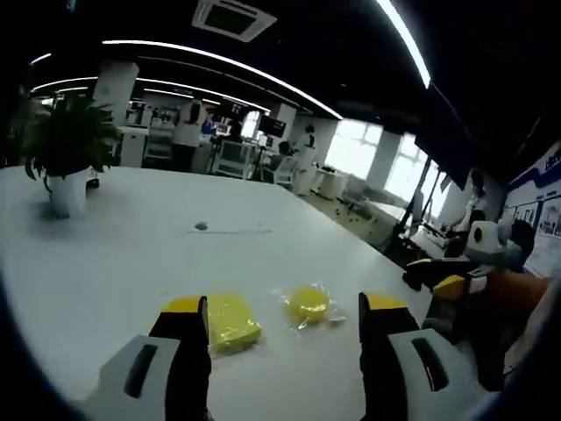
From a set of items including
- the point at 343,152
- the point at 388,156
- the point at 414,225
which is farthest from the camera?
the point at 343,152

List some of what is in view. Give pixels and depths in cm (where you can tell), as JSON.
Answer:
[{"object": "square block", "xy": [230, 319], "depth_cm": 23.7}, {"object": "white table", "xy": [106, 263]}, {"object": "potted plant", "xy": [66, 150]}, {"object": "round block", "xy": [308, 303], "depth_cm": 32.5}]

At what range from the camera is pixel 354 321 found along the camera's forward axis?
0.35 m

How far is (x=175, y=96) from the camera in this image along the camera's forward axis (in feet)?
14.71

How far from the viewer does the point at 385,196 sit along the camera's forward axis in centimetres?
438.0

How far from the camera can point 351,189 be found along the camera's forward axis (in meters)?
4.62

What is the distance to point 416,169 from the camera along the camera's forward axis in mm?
3787

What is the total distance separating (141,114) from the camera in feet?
11.54

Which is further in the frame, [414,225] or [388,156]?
[388,156]

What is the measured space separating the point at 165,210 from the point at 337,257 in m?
0.60

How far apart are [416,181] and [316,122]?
3994mm

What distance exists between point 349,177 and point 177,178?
184.68 inches

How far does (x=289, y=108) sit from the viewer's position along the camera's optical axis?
6.22m

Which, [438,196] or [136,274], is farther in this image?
[438,196]

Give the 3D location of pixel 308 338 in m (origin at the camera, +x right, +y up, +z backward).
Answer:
(0.045, -0.235, -0.283)

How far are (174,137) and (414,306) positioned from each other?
302.8cm

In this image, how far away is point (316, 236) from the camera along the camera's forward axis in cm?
72.2

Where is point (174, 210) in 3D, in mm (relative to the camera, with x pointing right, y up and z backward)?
(-363, 2, -544)
